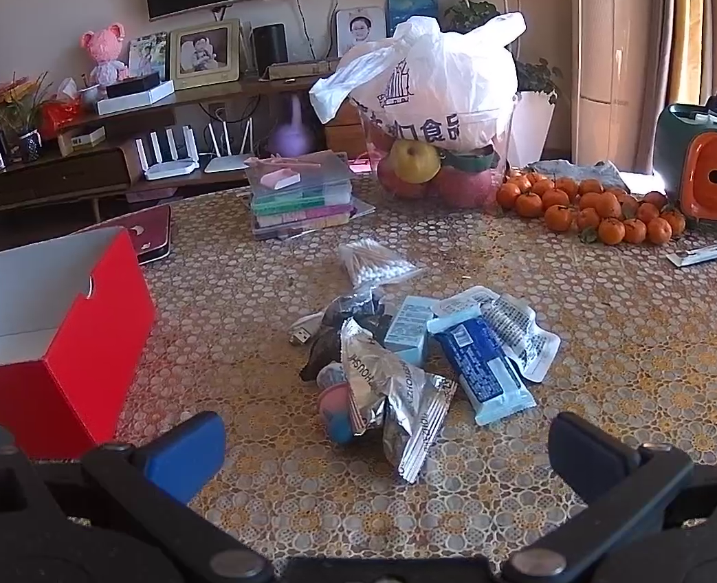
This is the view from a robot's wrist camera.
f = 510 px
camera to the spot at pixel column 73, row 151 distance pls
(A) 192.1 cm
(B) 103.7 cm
A
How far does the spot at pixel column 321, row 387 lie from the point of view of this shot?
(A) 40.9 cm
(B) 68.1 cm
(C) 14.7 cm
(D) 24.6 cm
A
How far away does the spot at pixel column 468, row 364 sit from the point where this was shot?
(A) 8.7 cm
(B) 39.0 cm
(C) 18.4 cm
B
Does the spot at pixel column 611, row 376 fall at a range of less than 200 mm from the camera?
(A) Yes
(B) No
B
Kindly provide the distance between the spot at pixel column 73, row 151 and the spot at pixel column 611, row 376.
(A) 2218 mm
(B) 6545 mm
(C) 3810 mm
A
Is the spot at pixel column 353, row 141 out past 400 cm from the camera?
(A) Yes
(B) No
B
